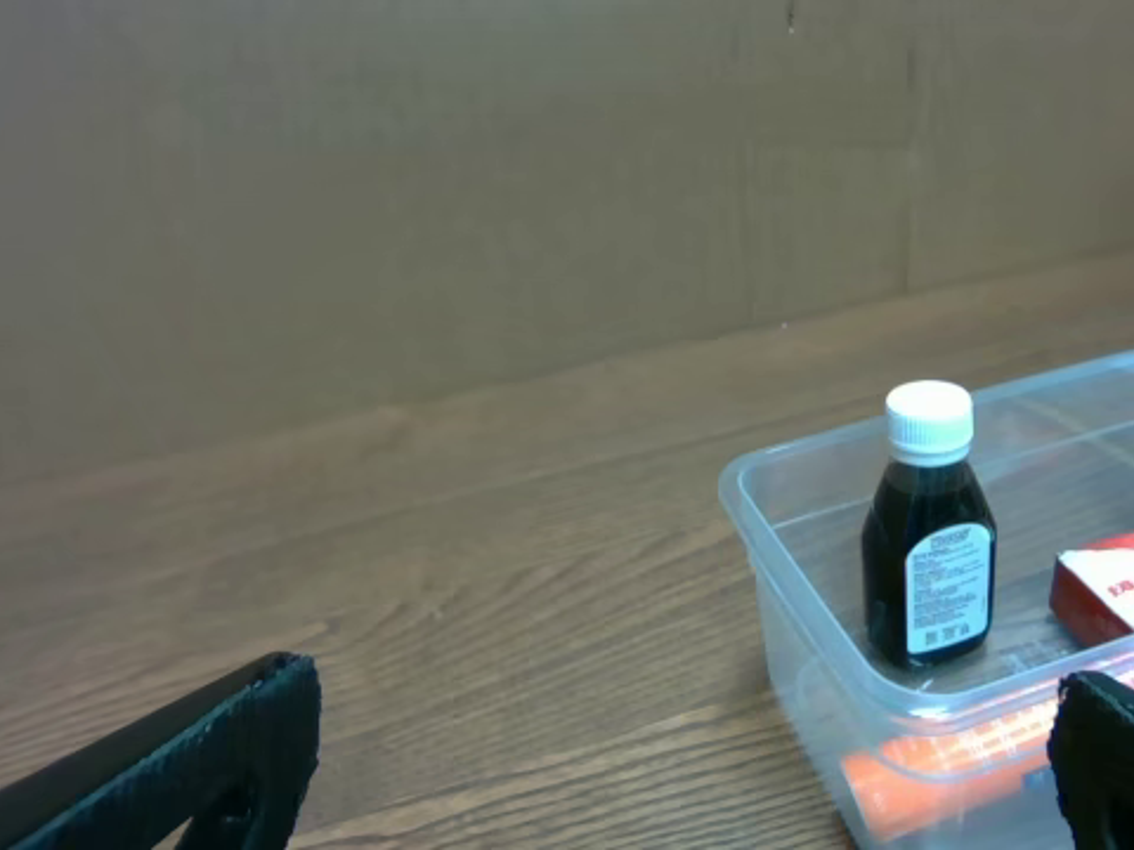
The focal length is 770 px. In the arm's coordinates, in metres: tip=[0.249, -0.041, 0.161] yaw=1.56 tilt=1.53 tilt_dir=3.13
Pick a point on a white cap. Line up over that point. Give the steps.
White cap: pixel (929, 404)
Where the gripper would land: below the picture
Error right in the picture ≈ 0.081 m
Error up in the picture ≈ 0.173 m
Picture right, in the arm's axes = (cos(yaw), sin(yaw)) = (cos(1.56), sin(1.56)) = (0.011, 1.000)
Picture up, in the arm's axes = (-sin(yaw), cos(yaw)) = (-1.000, 0.011)
Move = error right × picture right + error up × picture up = 0.081 × (0.011, 1.000) + 0.173 × (-1.000, 0.011) = (-0.172, 0.083) m
New position = tip + move = (0.249, -0.041) + (-0.172, 0.083) = (0.077, 0.042) m
Length of the move = √((-0.172)² + 0.083²) = 0.191 m
Lined up already (within 0.02 m)? 0.191 ≥ 0.02, so no
